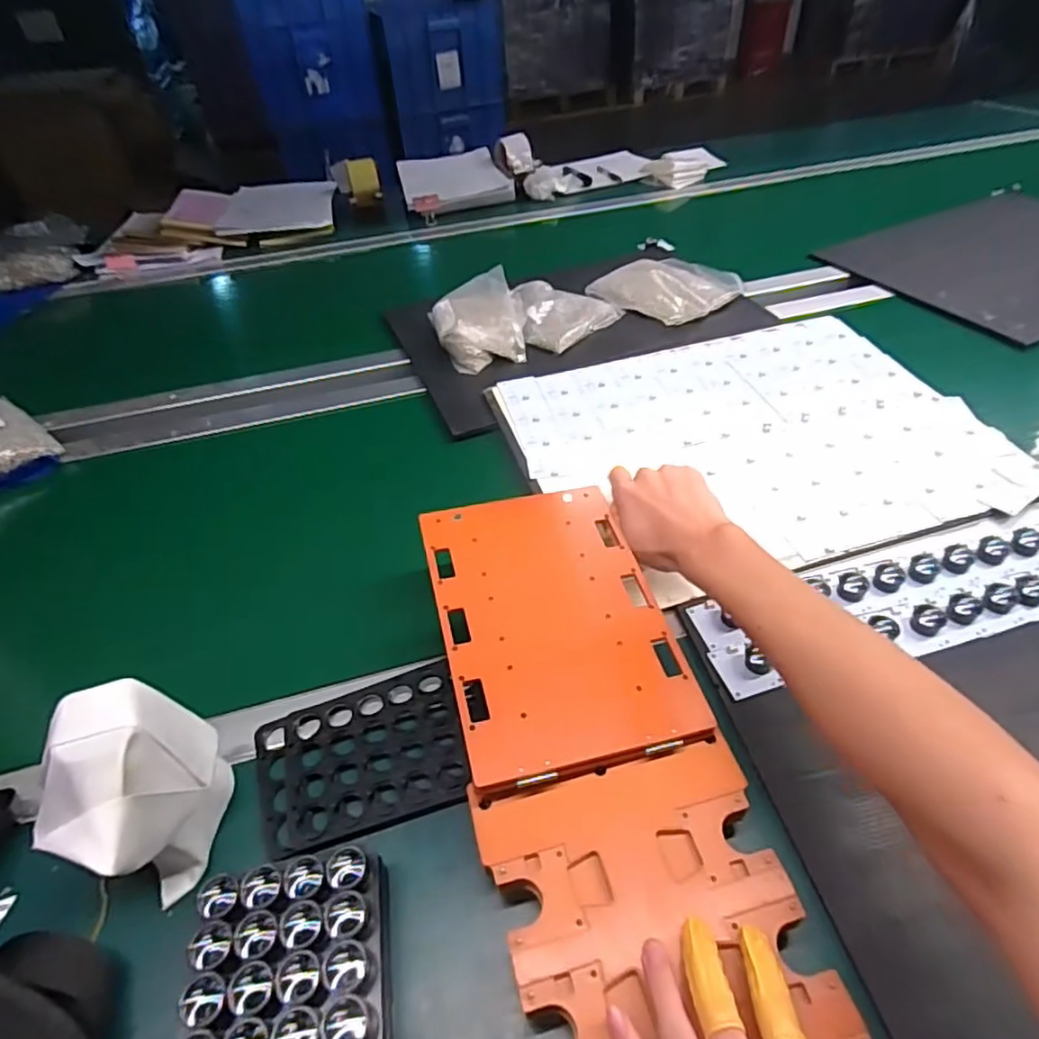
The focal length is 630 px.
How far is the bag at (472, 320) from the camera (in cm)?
85.5
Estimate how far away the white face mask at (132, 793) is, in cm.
38.2
